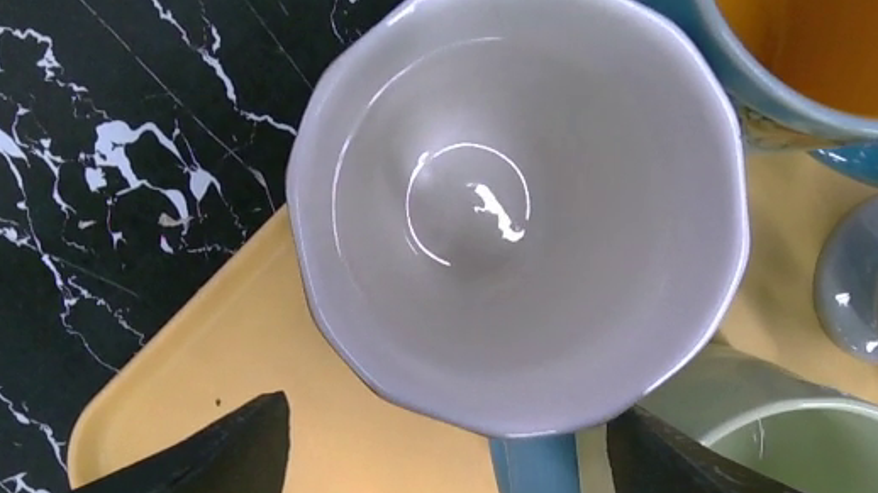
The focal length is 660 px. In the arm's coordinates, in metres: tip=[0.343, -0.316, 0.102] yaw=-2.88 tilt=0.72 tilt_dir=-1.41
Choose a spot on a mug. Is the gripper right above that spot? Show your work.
Mug: pixel (848, 453)
Going straight down, the gripper lands at: (433, 350)
Offset right in the picture ≈ 0.111 m
Offset up in the picture ≈ -0.017 m
Picture right, in the arm's axes = (cos(yaw), sin(yaw)) = (cos(-2.88), sin(-2.88)) = (-0.966, -0.259)
Picture up, in the arm's axes = (-sin(yaw), cos(yaw)) = (0.259, -0.966)
Move = offset right · picture right + offset up · picture up = 0.111 · (-0.966, -0.259) + (-0.017) · (0.259, -0.966) = (-0.112, -0.012) m
Target = tip + move = (0.343, -0.316) + (-0.112, -0.012) = (0.231, -0.328) m
Distance to move = √((-0.112)² + (-0.012)²) = 0.113 m
Lined up (within 0.02 m)? 0.113 ≥ 0.02, so no
